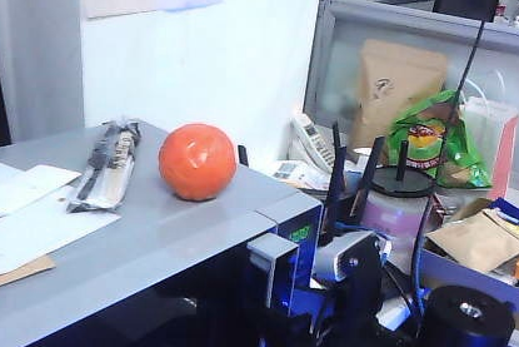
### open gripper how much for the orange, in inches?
approximately 2.9 inches

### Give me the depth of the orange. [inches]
approximately 20.7 inches

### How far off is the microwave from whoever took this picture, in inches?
approximately 15.7 inches

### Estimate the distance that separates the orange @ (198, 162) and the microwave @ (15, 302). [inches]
approximately 8.0 inches

